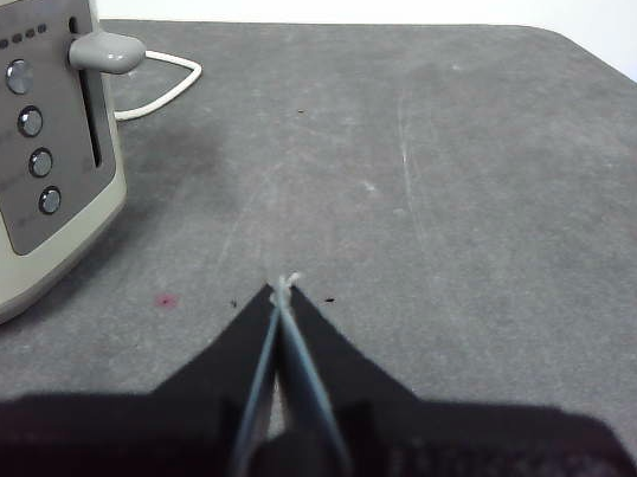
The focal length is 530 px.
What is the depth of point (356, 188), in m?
0.393
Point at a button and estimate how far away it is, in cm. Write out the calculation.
Pixel: (20, 69)
Edge pixels: (19, 59), (19, 94)
Size in the image = 94 - 59 = 35 px
Real size ≈ 1.4 cm
Distance from the camera = focal length · real size / size in the image = 530 · 1.4 / 35 = 21.2 cm
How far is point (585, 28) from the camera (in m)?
0.734
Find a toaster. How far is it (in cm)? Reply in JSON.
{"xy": [14, 184], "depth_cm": 23.5}
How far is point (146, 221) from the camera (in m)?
0.351
